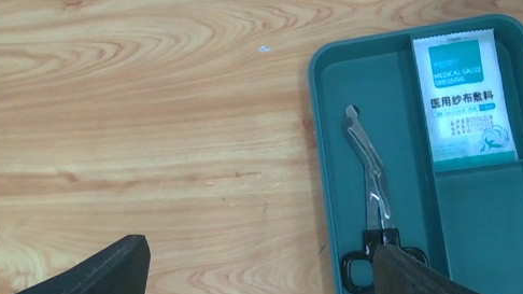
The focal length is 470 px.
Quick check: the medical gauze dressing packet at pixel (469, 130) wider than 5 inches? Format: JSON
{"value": false}
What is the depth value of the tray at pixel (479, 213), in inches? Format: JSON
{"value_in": 13.3}
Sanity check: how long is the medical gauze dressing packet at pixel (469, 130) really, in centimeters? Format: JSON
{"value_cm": 9.9}
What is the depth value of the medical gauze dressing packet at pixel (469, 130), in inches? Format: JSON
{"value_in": 13.3}
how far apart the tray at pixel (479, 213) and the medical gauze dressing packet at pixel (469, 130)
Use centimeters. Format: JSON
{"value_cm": 6.1}
